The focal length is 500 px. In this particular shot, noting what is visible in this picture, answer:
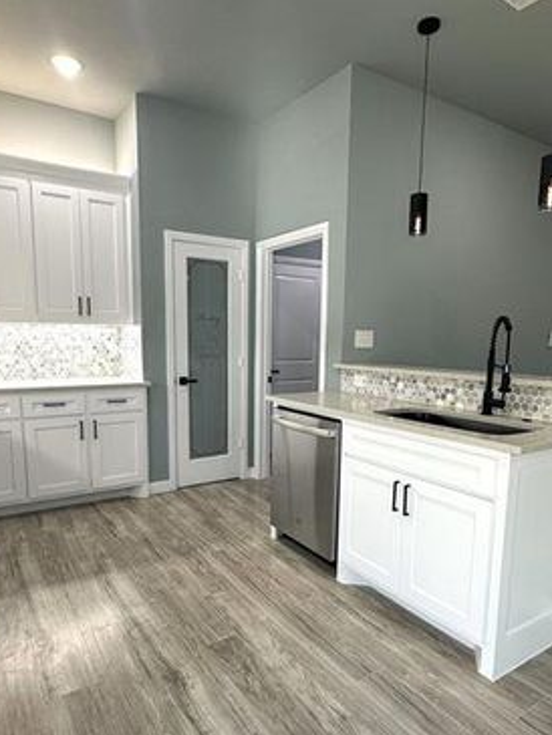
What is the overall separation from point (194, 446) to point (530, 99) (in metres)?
3.78

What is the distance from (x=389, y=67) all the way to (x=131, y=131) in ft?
6.43

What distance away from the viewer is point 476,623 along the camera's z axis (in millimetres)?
1938

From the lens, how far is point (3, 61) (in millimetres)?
3472

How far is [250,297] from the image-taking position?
4.50 metres

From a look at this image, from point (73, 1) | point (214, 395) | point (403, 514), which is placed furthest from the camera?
point (214, 395)

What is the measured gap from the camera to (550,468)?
6.53ft

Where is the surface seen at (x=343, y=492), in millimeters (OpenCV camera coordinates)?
(359, 681, 2610)

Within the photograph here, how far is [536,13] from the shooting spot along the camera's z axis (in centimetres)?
295

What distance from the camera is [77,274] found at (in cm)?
391

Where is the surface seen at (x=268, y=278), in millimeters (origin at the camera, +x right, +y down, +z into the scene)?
(-67, -754, 4450)

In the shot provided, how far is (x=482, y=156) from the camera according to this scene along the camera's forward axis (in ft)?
13.9

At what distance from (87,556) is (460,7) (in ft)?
12.4

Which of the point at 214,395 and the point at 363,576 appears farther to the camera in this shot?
the point at 214,395

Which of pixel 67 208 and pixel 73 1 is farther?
pixel 67 208

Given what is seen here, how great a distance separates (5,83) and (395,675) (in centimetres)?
454

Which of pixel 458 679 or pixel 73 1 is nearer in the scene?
pixel 458 679

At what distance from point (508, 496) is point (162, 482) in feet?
9.65

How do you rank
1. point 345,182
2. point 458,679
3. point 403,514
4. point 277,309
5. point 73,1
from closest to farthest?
point 458,679, point 403,514, point 73,1, point 345,182, point 277,309

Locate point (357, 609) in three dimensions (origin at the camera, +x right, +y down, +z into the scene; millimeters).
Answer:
(405, 1214, 2384)

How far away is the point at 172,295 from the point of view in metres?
4.11

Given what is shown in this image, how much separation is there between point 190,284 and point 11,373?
1613 mm

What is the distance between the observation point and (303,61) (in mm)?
3449
